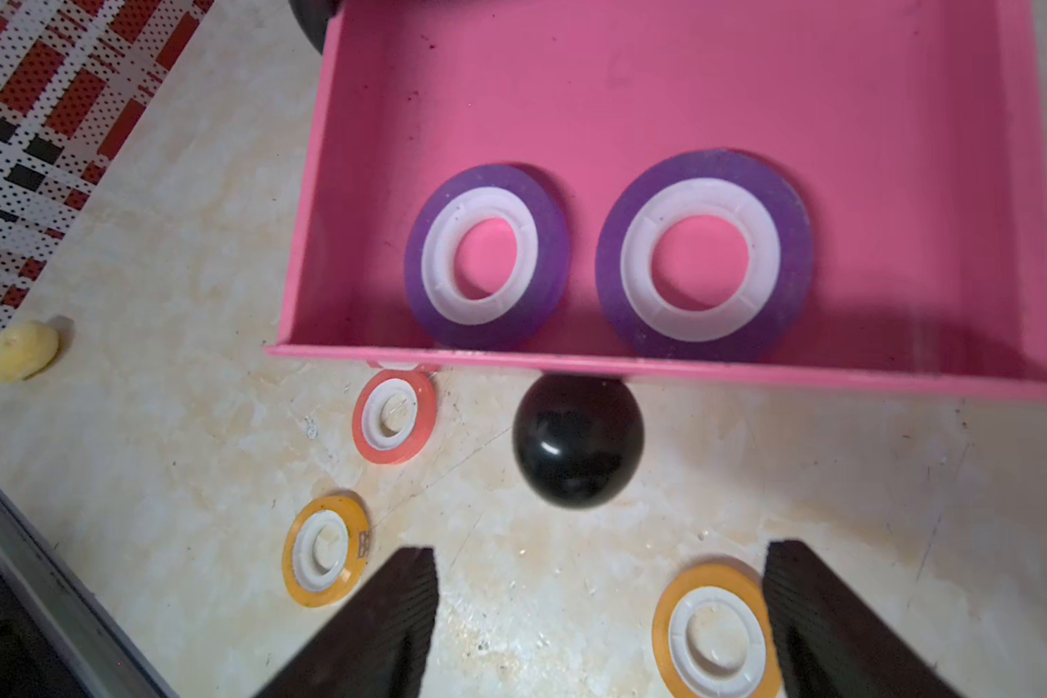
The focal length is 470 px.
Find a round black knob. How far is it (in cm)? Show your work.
Pixel: (577, 420)
Edge pixels: (513, 438), (643, 444)
Size in the image = sqrt((643 - 513)^2 + (444 - 438)^2) = 130 px
Real size ≈ 3.0 cm
Distance = focal length * real size / size in the image = 470 * 3.0 / 130 = 10.8 cm
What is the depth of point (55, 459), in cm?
37.5
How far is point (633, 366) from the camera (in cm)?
9.5
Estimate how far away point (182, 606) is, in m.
0.297
